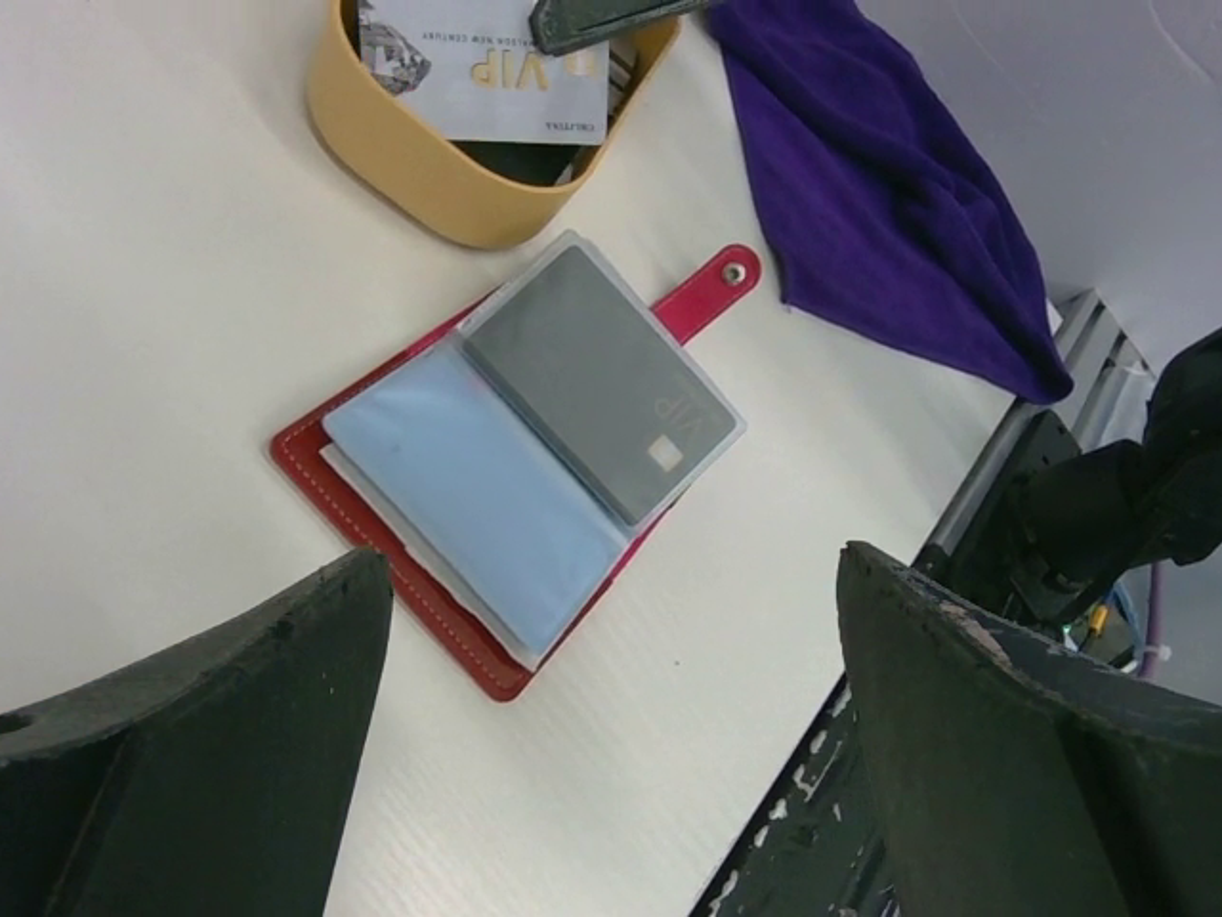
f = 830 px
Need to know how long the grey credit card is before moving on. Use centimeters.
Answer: 8.9
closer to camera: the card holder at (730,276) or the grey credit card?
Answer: grey credit card
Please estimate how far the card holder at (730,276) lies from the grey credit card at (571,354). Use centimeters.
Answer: 9.6
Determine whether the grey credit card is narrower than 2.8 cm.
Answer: No.
